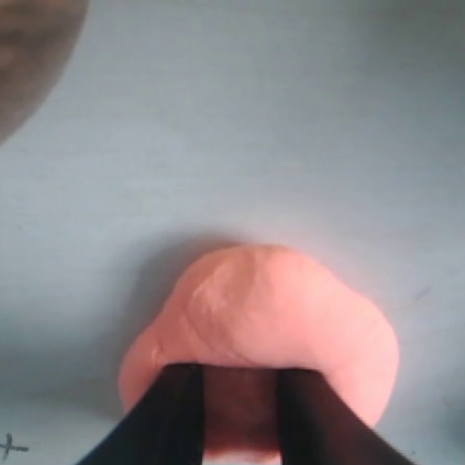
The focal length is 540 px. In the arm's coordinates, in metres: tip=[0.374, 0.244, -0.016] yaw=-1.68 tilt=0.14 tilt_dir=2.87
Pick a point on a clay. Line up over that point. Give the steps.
Clay: pixel (254, 310)
Where the gripper would land: (244, 393)
Offset right in the picture ≈ 0.001 m
Offset up in the picture ≈ 0.023 m
Picture right, in the arm's axes = (cos(yaw), sin(yaw)) = (cos(-1.68), sin(-1.68)) = (-0.109, -0.994)
Picture up, in the arm's axes = (-sin(yaw), cos(yaw)) = (0.994, -0.109)
Move = offset right * picture right + offset up * picture up = 0.001 * (-0.109, -0.994) + 0.023 * (0.994, -0.109) = (0.023, -0.004) m
Goal = tip + move = (0.374, 0.244) + (0.023, -0.004) = (0.397, 0.240) m
Length of the move = sqrt(0.023^2 + (-0.004)^2) = 0.023 m
Lined up before the move (within 0.02 m)? 0.023 >= 0.02, so no
